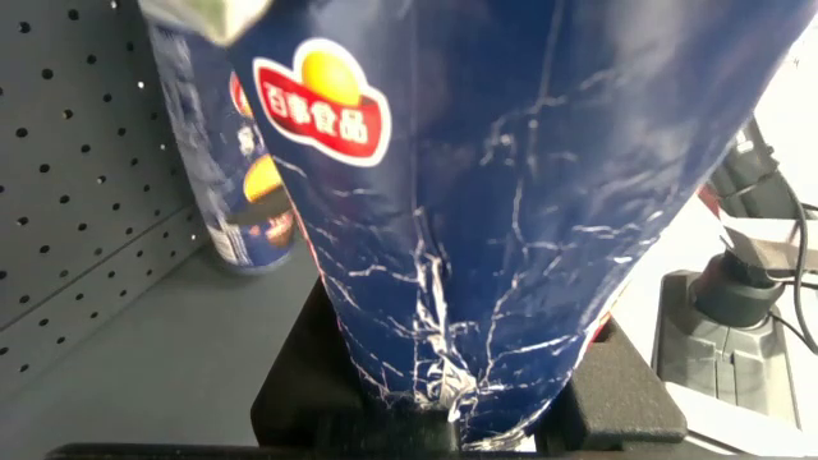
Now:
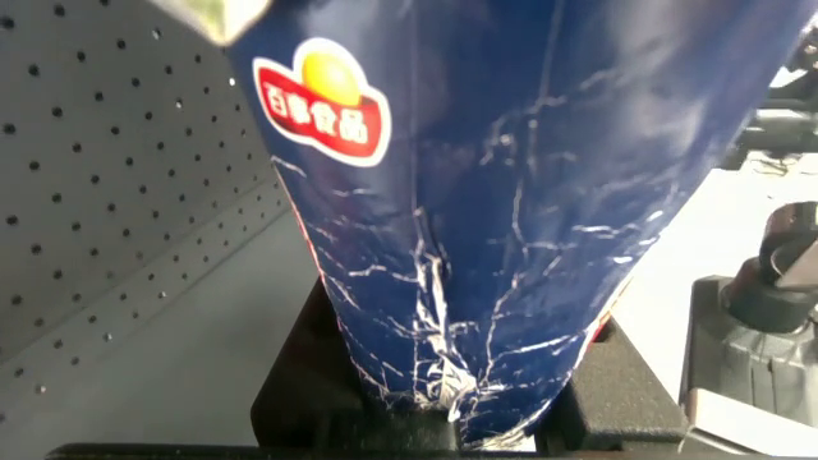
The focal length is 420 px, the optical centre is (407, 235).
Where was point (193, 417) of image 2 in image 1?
[161, 426]
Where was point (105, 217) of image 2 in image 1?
[57, 210]
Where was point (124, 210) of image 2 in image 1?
[80, 202]
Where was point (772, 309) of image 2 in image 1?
[735, 304]
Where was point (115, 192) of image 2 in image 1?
[69, 182]
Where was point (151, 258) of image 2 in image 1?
[111, 254]
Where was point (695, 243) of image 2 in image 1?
[666, 238]
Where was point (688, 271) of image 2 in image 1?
[658, 266]
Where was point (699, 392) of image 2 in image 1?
[668, 386]
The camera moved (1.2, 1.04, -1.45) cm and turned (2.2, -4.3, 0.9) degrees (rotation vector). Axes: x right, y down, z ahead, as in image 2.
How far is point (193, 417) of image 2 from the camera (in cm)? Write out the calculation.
In image 1: (161, 426)
Lens distortion: small
With the camera's turn undone = (161, 426) rotated by (-2.2, 4.3, -0.9) degrees = (201, 441)
Parallax in y = 441 − 417 = 24 px
Pixels from centre = 441 − 235 = 206 px
Depth = (focal length × move down − pixels from centre × move ahead) ÷ parallax = (420 × 1.04 − 206 × (-1.45)) ÷ 24 = (436.8 − (-298.7)) ÷ 24 = 735.5 ÷ 24 = 30.6 cm
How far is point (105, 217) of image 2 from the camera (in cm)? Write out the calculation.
In image 1: (57, 210)
Lens distortion: small
With the camera's turn undone = (57, 210) rotated by (-2.2, 4.3, -0.9) degrees = (108, 232)
Parallax in y = 232 − 217 = 15 px
Pixels from centre = 232 − 235 = -3 px
Depth = (focal length × move down − pixels from centre × move ahead) ÷ parallax = (420 × 1.04 − (-3) × (-1.45)) ÷ 15 = (436.8 − 4.35) ÷ 15 = 432.45 ÷ 15 = 28.8 cm
